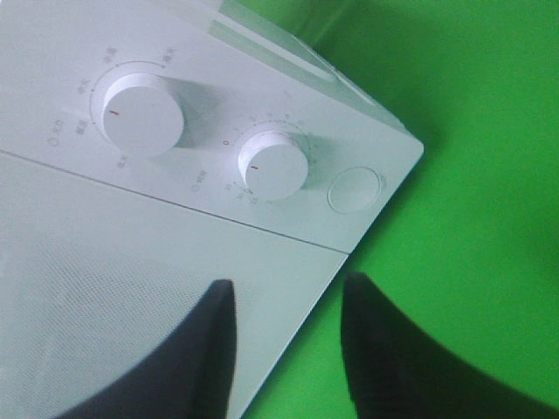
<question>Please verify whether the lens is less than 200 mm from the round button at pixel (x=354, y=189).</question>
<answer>no</answer>
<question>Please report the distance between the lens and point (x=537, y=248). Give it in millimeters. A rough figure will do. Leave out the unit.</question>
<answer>205</answer>
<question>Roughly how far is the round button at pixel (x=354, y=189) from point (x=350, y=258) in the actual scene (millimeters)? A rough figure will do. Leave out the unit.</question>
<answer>67</answer>
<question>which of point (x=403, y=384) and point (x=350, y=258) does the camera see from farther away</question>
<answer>point (x=350, y=258)</answer>
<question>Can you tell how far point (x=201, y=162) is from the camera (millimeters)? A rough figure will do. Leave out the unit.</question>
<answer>233</answer>
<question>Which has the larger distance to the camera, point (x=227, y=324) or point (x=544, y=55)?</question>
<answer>point (x=544, y=55)</answer>
